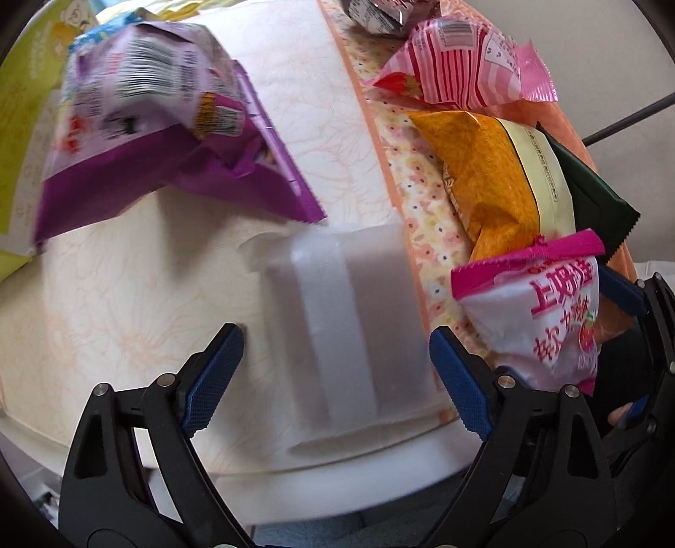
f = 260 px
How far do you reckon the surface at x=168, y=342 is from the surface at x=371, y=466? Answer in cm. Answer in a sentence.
A string stretched from the surface at x=168, y=342 to the surface at x=371, y=466 would measure 12.7cm.
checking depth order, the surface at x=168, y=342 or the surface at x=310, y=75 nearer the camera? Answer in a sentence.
For the surface at x=168, y=342 versus the surface at x=310, y=75, closer to the camera is the surface at x=168, y=342.
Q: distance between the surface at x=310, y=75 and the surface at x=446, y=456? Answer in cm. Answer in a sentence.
The surface at x=446, y=456 lies at a distance from the surface at x=310, y=75 of about 26.1cm.
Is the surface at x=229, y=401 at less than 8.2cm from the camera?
No.
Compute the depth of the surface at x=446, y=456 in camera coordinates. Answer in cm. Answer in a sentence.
The surface at x=446, y=456 sits 11.0cm from the camera.
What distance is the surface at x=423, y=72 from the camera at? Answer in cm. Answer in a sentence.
The estimated depth of the surface at x=423, y=72 from the camera is 12.2cm.
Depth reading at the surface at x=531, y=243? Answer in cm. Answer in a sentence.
Measured from the camera, the surface at x=531, y=243 is 9.5cm away.
